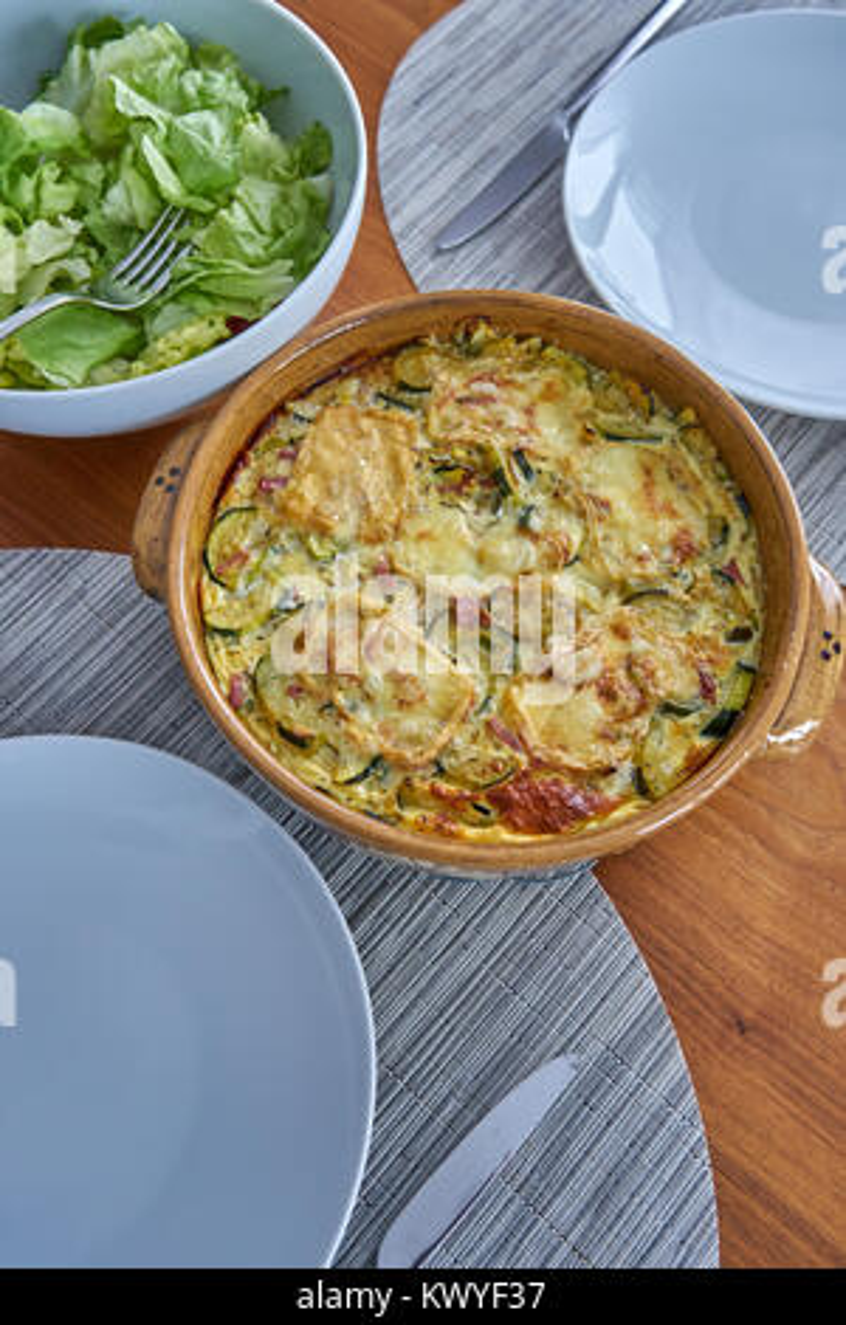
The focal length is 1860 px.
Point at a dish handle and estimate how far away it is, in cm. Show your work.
Location: (162, 511)
Opposite edges: (142, 587), (190, 424)
Apparent span = √((190 - 142)² + (587 - 424)²) = 170 px
True span ≈ 7.4 cm
Distance from the camera = focal length · true span / apparent span = 1860 · 7.4 / 170 = 81.0 cm
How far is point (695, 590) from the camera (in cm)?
81.0
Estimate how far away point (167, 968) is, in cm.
77.3
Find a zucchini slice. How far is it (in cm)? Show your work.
Location: (289, 706)
Opposite edges: (258, 663), (314, 737)
Apparent span = √((314 - 258)² + (737 - 663)²) = 93 px
True span ≈ 3.9 cm
Distance from the camera = focal length · true span / apparent span = 1860 · 3.9 / 93 = 78.0 cm
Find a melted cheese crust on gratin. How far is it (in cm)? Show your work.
Location: (489, 525)
Opposite edges: (207, 553), (759, 627)
Apparent span = √((759 - 207)² + (627 - 553)²) = 557 px
True span ≈ 24.4 cm
Distance from the camera = focal length · true span / apparent span = 1860 · 24.4 / 557 = 81.5 cm
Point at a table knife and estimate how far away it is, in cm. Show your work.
Location: (475, 1165)
Opposite edges: (382, 1267), (571, 1055)
Apparent span = √((571 - 382)² + (1267 - 1055)²) = 284 px
True span ≈ 11.7 cm
Distance from the camera = focal length · true span / apparent span = 1860 · 11.7 / 284 = 76.6 cm
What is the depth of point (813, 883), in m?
0.821
